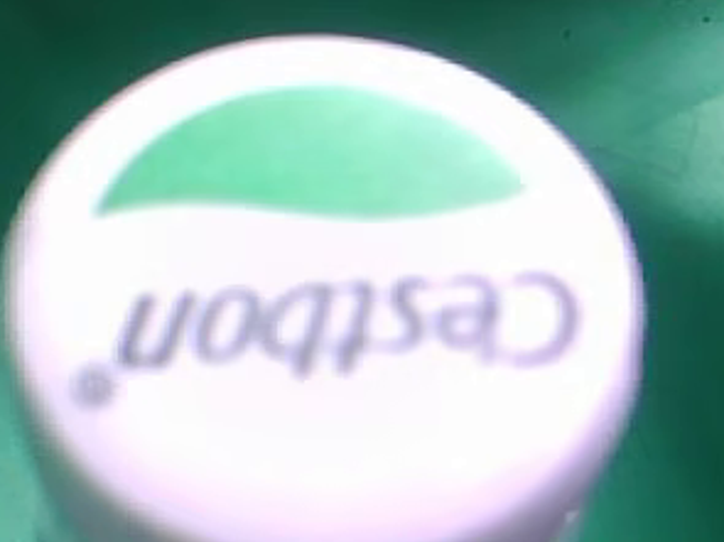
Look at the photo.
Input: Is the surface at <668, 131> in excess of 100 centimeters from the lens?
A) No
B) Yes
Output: A
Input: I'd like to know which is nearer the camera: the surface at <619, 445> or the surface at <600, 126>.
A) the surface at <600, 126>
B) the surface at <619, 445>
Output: B
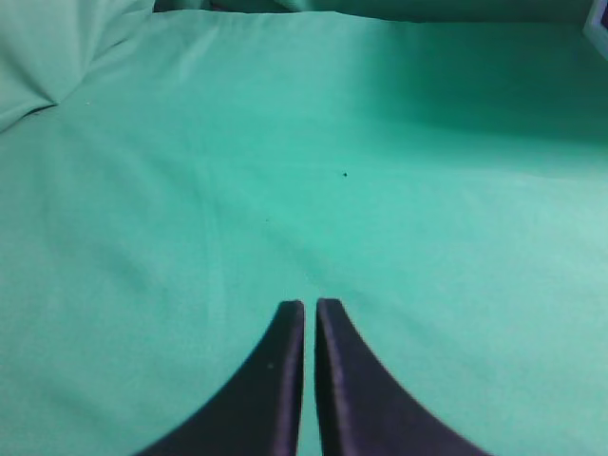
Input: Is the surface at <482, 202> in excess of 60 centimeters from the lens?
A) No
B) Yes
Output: A
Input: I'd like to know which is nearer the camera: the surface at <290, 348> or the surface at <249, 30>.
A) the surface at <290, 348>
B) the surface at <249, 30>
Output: A
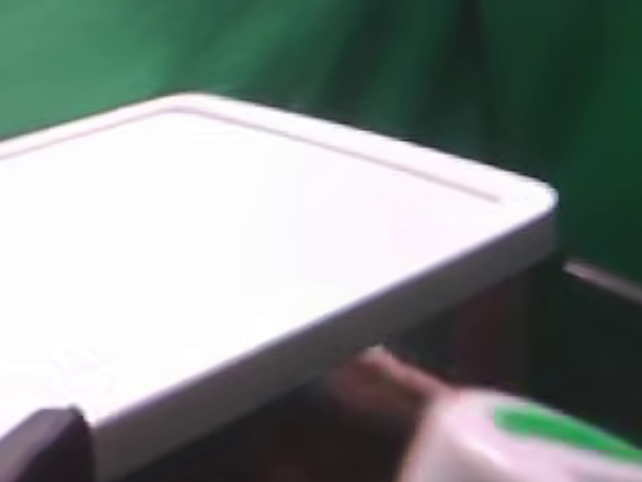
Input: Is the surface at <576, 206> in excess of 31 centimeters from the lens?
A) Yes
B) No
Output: A
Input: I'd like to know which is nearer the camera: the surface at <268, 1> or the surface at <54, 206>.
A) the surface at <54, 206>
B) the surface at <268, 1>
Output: A
